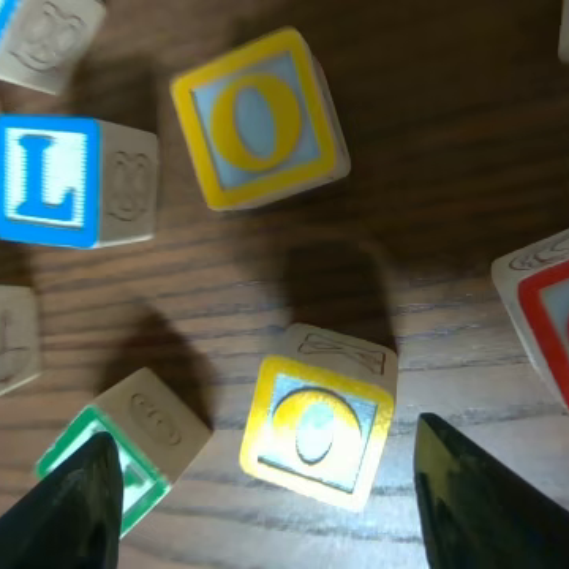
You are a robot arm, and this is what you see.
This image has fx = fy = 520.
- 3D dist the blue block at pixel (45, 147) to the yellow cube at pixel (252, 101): 5.1 centimeters
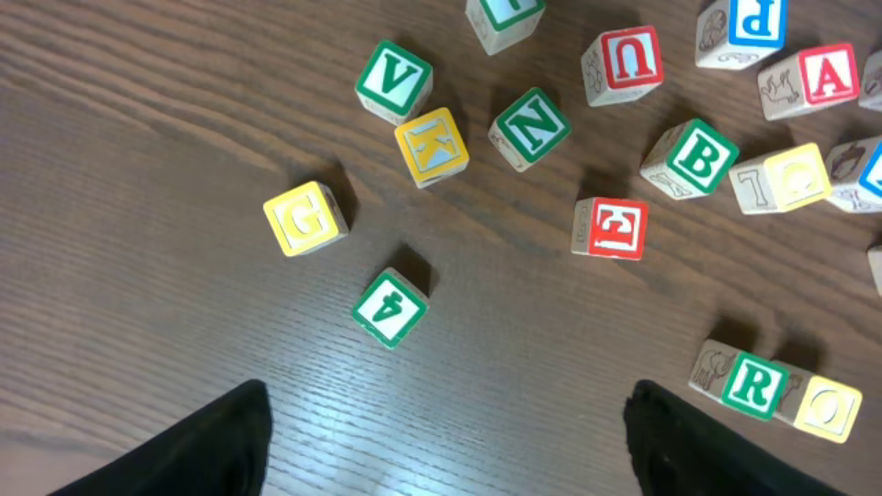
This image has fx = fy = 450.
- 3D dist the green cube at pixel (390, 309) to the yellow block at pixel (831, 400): 23.9 centimeters
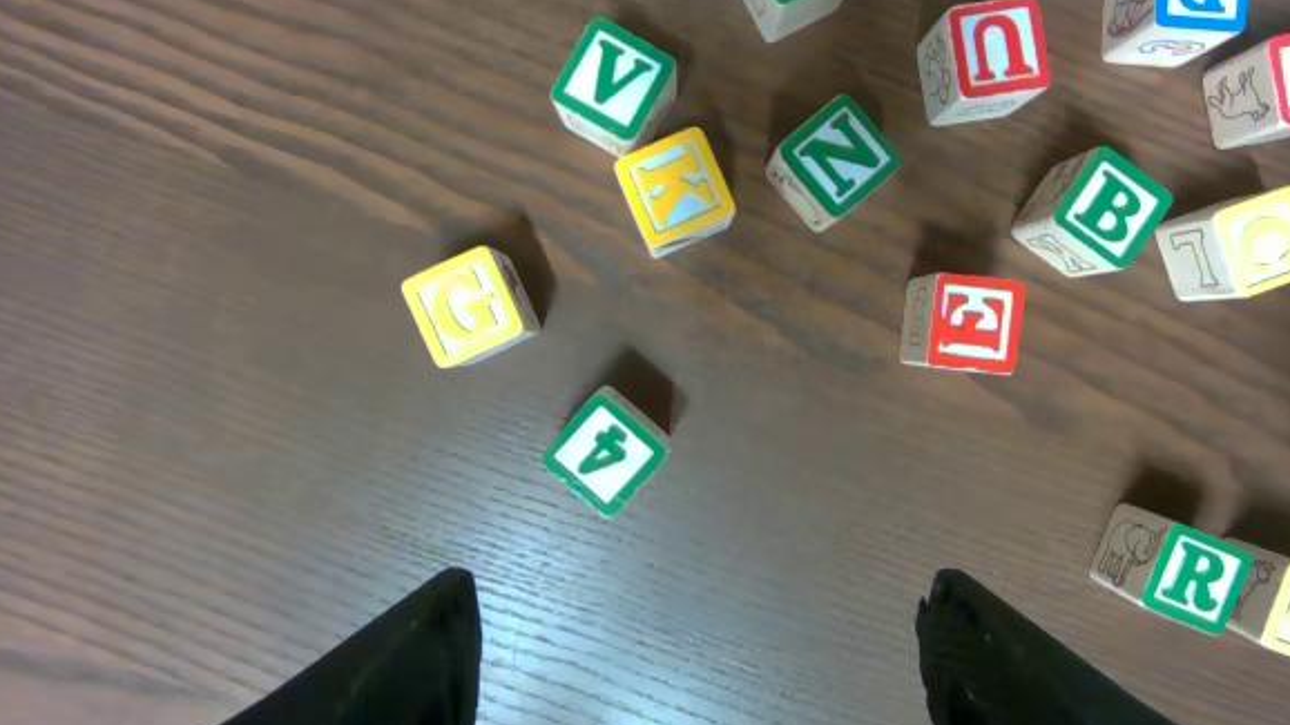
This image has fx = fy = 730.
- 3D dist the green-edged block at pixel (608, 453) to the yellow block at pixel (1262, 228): 22.3 centimeters
